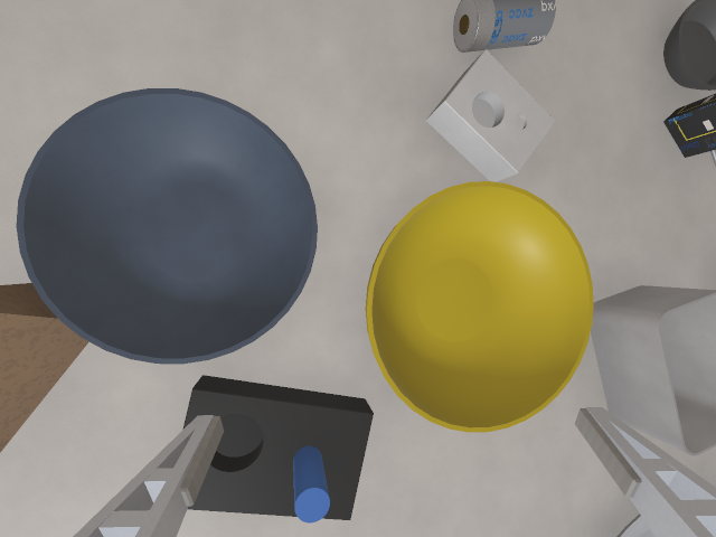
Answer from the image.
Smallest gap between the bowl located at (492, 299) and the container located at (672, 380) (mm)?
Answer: Approx. 44 mm
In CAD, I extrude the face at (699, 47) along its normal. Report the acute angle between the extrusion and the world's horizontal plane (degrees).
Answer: Approx. 90°
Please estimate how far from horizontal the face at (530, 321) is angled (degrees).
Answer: Approx. 40°
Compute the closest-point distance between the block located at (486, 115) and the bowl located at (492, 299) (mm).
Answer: Approx. 19 mm
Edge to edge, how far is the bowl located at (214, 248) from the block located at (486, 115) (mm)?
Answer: Approx. 106 mm
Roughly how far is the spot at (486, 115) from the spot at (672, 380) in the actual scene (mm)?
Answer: Approx. 285 mm
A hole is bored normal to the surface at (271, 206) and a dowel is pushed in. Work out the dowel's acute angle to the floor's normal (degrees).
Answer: Approx. 39°
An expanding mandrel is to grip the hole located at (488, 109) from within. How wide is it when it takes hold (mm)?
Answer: Approx. 24 mm
